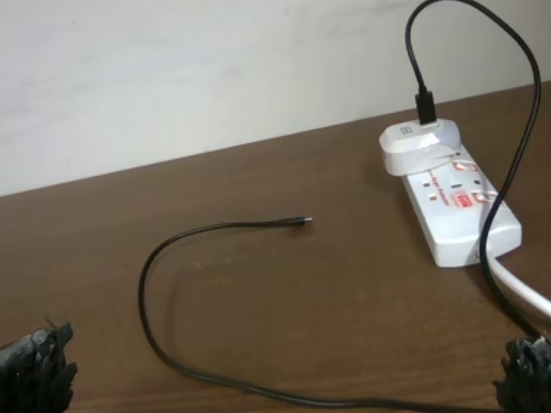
Looking at the spot at (x=238, y=246) and the spot at (x=26, y=65), the camera sits closer to the spot at (x=238, y=246).
The camera is separated from the spot at (x=244, y=187) by 52.4 cm.
Along the optical axis, the spot at (x=89, y=66) is offset behind the spot at (x=430, y=367) by 30.6 cm.
Relative to the camera, the spot at (x=278, y=357) sits at a depth of 31.3 cm.
Relative to the camera, the spot at (x=319, y=199) sits at a depth of 46.7 cm.
The distance from the spot at (x=238, y=246) to the spot at (x=26, y=65) is 38.4 cm.
Straight-line distance, the spot at (x=278, y=357) to the spot at (x=244, y=187): 24.7 cm.
The estimated distance from the spot at (x=89, y=66) to the spot at (x=319, y=199) is 34.5 cm.
